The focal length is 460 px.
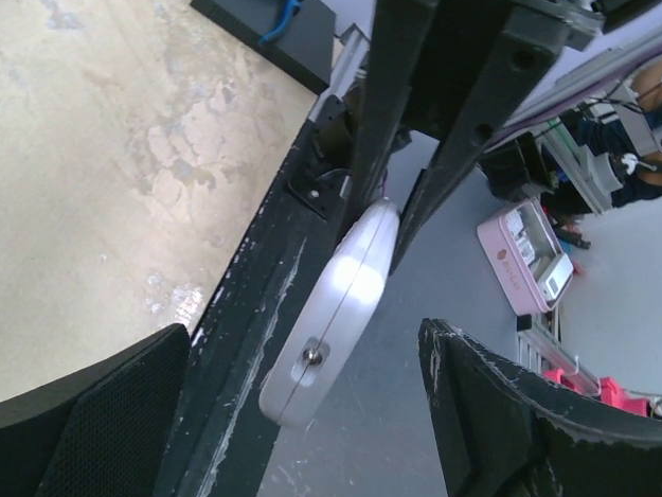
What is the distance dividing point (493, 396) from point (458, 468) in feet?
0.119

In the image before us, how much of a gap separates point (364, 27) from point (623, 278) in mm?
2750

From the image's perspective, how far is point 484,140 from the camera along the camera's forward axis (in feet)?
0.594

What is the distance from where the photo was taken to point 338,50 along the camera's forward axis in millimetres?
714

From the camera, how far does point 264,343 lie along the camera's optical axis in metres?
0.438

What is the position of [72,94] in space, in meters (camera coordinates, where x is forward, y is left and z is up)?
(0.397, 0.226, 0.134)

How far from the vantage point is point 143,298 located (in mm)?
380

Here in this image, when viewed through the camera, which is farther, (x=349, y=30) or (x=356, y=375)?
(x=349, y=30)

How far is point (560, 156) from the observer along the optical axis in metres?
1.316

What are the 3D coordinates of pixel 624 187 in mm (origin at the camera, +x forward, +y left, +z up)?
(1387, -906, 189)

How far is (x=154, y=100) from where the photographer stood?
0.452m

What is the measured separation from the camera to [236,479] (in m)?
0.375

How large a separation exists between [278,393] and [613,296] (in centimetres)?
319.6

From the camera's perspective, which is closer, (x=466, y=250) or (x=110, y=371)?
(x=110, y=371)

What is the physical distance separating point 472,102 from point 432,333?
0.088m

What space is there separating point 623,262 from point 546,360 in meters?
2.519

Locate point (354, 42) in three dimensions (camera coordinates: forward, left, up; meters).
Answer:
(0.749, -0.039, 0.338)

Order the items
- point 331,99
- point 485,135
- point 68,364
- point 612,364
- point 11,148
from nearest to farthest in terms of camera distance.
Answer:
1. point 485,135
2. point 68,364
3. point 11,148
4. point 331,99
5. point 612,364

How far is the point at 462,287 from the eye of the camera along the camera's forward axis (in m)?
0.716

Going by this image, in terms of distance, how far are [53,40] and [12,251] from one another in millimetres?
201

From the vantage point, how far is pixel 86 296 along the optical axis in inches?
13.82

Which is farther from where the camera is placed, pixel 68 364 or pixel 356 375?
pixel 356 375

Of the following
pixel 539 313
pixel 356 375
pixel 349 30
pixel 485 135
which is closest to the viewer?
pixel 485 135
